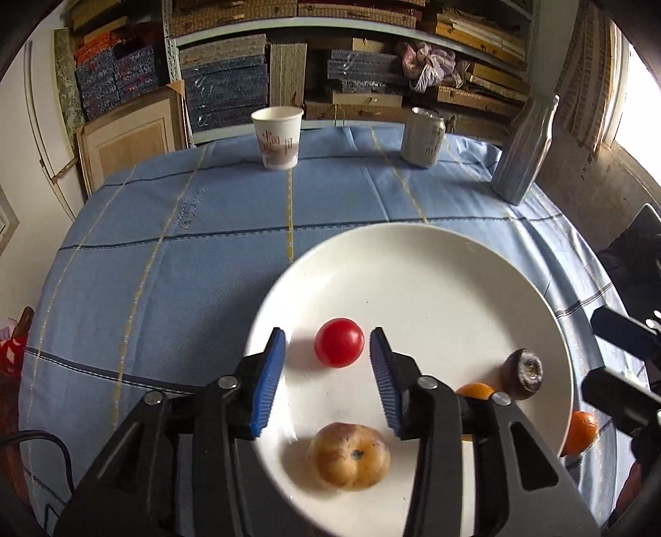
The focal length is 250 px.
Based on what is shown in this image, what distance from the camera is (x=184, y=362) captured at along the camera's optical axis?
6.63 inches

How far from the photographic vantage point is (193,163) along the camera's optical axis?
1.194 feet

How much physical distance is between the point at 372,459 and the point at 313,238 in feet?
0.67

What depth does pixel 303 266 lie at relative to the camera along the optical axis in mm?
184

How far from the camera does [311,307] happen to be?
0.597 ft

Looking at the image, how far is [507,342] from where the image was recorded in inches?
6.97

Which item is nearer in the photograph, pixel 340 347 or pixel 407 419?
pixel 407 419

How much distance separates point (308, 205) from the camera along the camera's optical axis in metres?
0.29

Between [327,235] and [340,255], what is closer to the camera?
[340,255]

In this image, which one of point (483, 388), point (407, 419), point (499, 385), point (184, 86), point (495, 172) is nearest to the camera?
point (407, 419)

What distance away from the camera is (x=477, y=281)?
21.0cm

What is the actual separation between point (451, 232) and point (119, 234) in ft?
1.31

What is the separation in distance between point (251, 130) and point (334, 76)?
0.47 m

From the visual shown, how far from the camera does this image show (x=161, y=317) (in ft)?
0.62

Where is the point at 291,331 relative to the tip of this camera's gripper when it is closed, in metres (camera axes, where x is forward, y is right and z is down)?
(0.039, -0.024, 0.006)

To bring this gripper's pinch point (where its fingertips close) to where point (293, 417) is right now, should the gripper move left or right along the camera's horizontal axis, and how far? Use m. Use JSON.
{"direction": "left", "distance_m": 0.020}

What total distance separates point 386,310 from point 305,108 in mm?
1157

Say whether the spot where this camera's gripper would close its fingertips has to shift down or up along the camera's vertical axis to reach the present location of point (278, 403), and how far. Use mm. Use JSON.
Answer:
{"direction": "down", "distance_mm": 44}

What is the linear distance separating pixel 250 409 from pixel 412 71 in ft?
4.23

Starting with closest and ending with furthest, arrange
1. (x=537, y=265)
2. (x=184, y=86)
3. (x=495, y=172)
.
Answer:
(x=537, y=265) < (x=495, y=172) < (x=184, y=86)

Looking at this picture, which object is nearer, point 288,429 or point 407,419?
point 407,419

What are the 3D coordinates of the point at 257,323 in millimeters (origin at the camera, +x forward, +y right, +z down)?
(150, -43, 32)

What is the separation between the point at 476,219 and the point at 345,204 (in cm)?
17.9

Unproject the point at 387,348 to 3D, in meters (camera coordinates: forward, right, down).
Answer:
(0.103, 0.026, 0.032)

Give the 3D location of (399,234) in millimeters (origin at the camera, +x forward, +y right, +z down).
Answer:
(220, 65, -34)

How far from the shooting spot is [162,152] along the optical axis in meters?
0.87

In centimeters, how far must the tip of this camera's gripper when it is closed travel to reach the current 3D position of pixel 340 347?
2.2
